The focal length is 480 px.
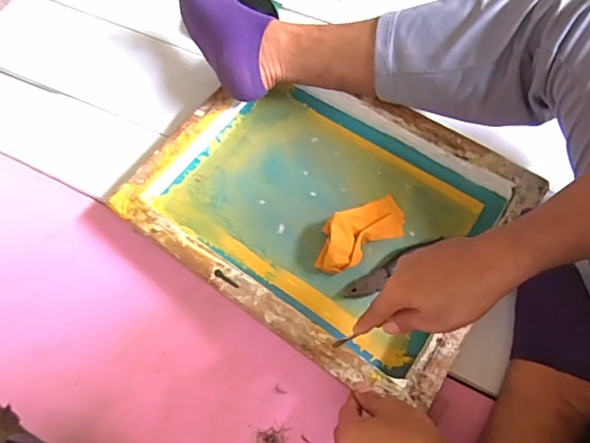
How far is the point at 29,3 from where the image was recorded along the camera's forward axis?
81.0cm

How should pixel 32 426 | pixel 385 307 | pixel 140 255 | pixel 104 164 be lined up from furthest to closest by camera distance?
pixel 104 164
pixel 140 255
pixel 32 426
pixel 385 307

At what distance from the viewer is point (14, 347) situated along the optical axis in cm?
55.4

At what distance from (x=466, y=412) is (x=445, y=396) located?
1.07 inches

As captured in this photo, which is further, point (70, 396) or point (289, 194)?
point (289, 194)

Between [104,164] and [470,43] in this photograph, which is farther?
[104,164]

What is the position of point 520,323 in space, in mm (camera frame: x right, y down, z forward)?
(246, 111, 524)

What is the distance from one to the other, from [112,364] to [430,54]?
0.521 metres

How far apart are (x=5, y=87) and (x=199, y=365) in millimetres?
535

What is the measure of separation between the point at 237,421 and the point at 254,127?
0.398 metres

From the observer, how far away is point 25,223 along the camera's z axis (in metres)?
0.635

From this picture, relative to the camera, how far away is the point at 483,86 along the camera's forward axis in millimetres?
561

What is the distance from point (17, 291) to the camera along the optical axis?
23.20 inches

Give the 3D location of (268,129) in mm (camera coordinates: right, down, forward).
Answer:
(-39, -134, 701)

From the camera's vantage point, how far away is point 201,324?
1.889ft

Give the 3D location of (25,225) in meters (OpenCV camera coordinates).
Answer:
(-0.356, 0.006, 0.633)

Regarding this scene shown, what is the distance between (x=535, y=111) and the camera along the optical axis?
58.1cm

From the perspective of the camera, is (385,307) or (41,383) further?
(41,383)

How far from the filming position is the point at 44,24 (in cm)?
79.6

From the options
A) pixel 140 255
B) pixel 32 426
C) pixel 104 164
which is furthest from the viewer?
pixel 104 164

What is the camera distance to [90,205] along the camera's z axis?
2.135 feet

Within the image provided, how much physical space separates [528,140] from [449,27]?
0.260 m

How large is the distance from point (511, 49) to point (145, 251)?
0.499 m
